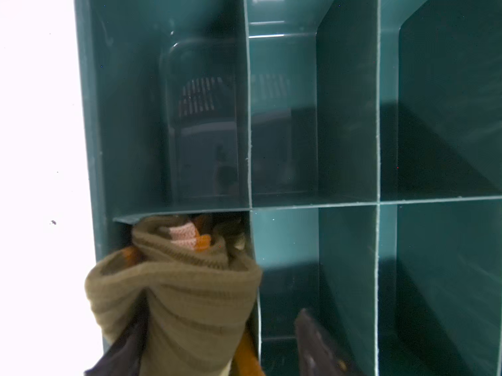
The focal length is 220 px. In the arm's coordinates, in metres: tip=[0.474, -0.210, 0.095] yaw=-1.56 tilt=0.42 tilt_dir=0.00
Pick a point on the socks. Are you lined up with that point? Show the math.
Socks: pixel (180, 295)
Spot straight below the gripper: (220, 323)
Gap right in the picture ≈ -0.014 m
Gap up in the picture ≈ 0.020 m
Picture right, in the arm's axes = (cos(yaw), sin(yaw)) = (cos(-1.56), sin(-1.56)) = (0.011, -1.000)
Picture up, in the arm's axes = (-sin(yaw), cos(yaw)) = (1.000, 0.011)
Move = gap right × picture right + gap up × picture up = -0.014 × (0.011, -1.000) + 0.020 × (1.000, 0.011) = (0.020, 0.014) m
Target = tip + move = (0.474, -0.210) + (0.020, 0.014) = (0.494, -0.196) m
Distance to move = √(0.020² + 0.014²) = 0.024 m
Lined up (within 0.02 m)? 0.024 ≥ 0.02, so no
